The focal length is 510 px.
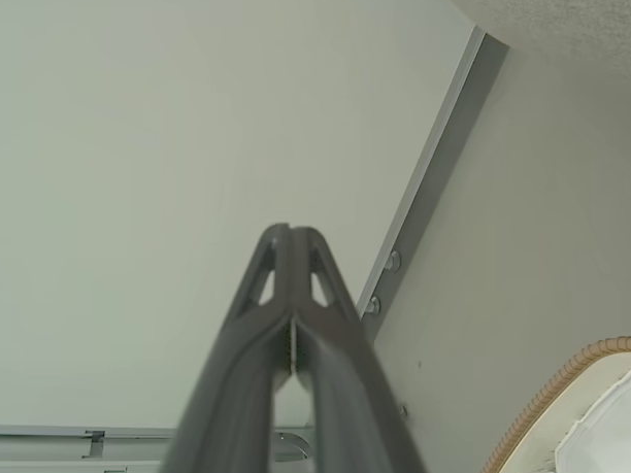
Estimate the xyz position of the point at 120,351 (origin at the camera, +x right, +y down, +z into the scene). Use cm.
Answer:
(-32.9, 19.5, 84.1)

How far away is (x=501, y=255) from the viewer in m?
0.70

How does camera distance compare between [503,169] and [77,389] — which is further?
[77,389]

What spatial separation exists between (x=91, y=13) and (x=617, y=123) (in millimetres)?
608

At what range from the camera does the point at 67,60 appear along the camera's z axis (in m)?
0.58

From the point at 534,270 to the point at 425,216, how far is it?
25.7cm

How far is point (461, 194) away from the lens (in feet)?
2.62

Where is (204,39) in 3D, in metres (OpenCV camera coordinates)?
(-0.138, -0.246, 0.605)

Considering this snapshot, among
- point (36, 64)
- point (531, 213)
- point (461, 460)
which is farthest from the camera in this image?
point (461, 460)

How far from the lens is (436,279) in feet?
2.75

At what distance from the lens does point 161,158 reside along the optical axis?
0.67 meters

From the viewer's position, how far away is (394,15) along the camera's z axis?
2.120ft

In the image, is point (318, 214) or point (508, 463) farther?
point (318, 214)

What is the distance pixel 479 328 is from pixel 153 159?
1.669 ft

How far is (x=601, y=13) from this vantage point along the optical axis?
0.22 meters

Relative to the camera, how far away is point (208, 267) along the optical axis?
79.0 cm

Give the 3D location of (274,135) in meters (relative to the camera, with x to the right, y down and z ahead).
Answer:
(-0.057, -0.142, 0.698)

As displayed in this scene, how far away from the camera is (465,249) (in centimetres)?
77.5

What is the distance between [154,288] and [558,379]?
0.58 m

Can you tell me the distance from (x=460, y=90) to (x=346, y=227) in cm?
26.4

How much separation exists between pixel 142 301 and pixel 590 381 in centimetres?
61.8

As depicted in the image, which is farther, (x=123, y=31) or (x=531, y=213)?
(x=531, y=213)

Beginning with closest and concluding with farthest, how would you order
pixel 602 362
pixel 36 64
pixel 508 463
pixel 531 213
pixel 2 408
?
pixel 602 362 → pixel 508 463 → pixel 36 64 → pixel 531 213 → pixel 2 408
